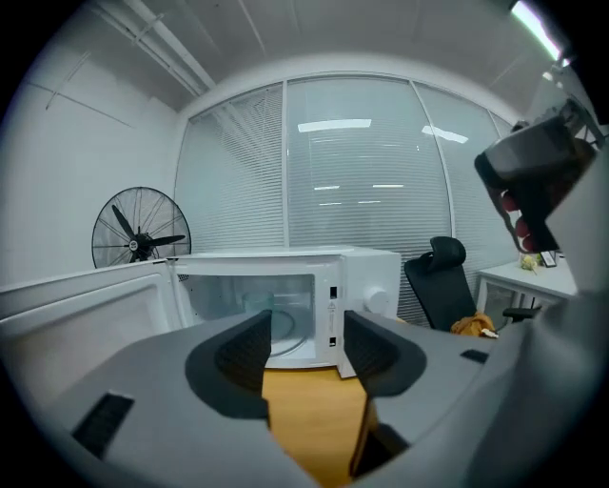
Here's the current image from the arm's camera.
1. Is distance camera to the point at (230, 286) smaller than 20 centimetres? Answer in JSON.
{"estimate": false}
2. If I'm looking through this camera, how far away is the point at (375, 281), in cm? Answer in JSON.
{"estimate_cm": 20.5}
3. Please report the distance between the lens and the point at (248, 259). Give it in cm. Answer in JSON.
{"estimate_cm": 23.0}
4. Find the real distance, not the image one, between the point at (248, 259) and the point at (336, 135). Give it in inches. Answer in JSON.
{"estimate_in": 37.6}
